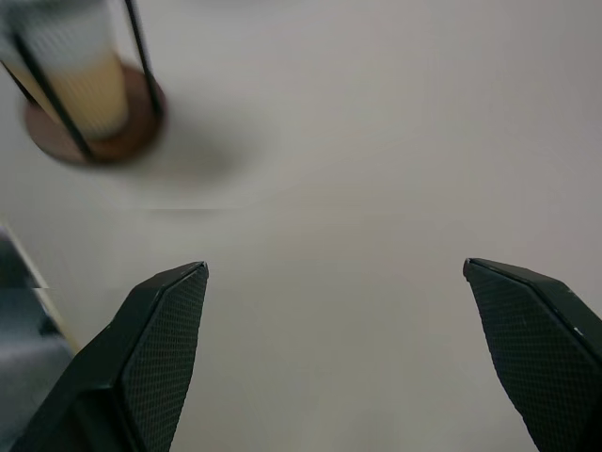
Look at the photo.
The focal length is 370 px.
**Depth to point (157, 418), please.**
68 mm

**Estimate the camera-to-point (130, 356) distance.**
61 mm

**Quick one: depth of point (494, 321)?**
89 mm

